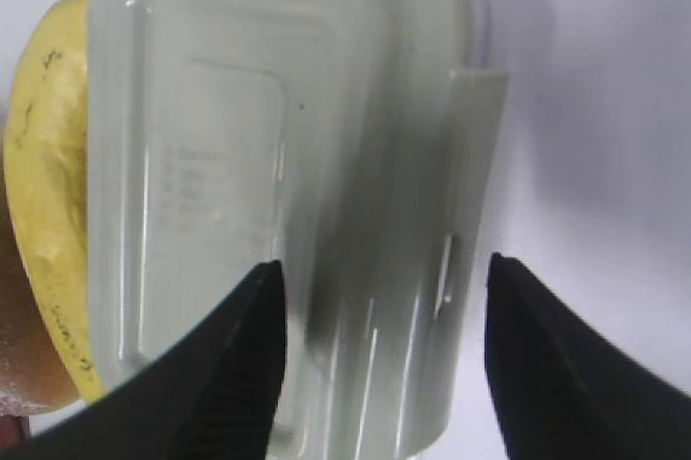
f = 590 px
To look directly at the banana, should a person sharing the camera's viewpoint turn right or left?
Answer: Left.
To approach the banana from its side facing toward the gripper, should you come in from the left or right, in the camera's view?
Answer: Right.
